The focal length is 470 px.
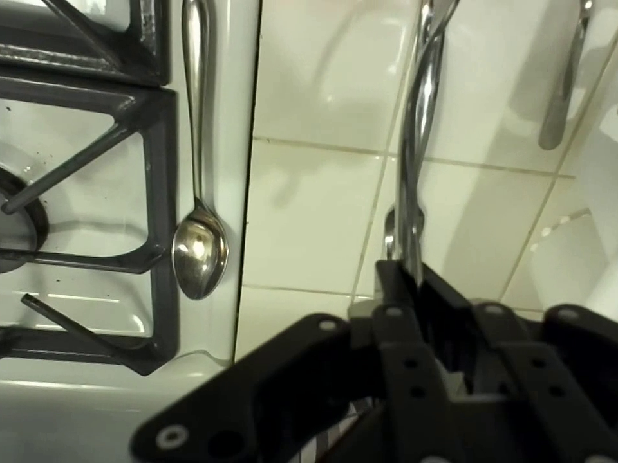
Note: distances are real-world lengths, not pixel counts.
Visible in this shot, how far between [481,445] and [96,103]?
25.7 cm

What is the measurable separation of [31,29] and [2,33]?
0.046ft

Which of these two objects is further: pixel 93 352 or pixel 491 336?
pixel 93 352

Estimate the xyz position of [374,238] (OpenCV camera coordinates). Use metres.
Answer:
(0.044, 0.005, 0.317)

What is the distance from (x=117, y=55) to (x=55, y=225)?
16.2 cm

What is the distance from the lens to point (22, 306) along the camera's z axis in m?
0.378

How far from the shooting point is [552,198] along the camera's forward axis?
0.304 meters

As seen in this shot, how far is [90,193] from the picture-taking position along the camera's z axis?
33.2 centimetres

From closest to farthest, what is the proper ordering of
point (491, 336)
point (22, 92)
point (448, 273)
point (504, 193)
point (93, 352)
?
point (491, 336) → point (22, 92) → point (504, 193) → point (448, 273) → point (93, 352)

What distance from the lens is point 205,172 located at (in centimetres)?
29.5

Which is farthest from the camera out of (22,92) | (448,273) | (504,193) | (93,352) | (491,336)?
(93,352)

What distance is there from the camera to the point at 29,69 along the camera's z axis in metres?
0.255

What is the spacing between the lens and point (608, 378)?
0.103 metres

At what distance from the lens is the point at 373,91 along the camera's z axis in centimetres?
26.3

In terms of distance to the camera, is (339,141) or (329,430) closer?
(329,430)

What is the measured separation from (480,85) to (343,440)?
0.759ft

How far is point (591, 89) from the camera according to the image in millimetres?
265

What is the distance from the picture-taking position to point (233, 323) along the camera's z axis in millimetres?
363

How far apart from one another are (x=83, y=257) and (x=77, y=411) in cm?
16.8

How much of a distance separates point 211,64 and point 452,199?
167 millimetres

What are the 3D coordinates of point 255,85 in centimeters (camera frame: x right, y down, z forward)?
(-3.0, -8.2, 26.6)

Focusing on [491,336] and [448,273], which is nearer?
[491,336]

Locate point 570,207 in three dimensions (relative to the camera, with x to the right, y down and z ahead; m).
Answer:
(0.174, -0.016, 0.309)
